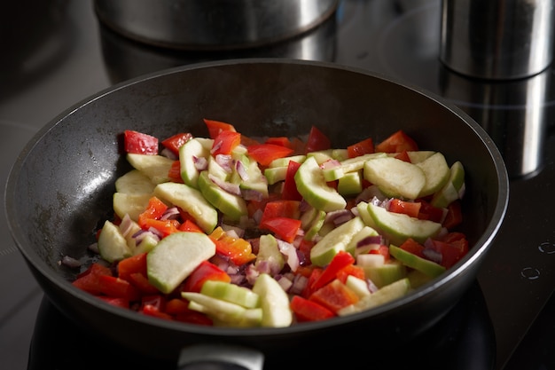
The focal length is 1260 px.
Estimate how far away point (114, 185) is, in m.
0.811
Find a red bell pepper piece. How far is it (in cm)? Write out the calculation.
Position in the image: (334, 295)
Edge pixels: (309, 296), (358, 297)
Apparent size = √((358 − 309)² + (297 − 296)²) = 49 px
Physical size ≈ 2.6 cm
Distance = focal length × physical size / apparent size = 1260 × 2.6 / 49 = 66.9 cm
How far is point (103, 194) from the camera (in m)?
0.805
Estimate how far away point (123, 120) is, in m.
0.816
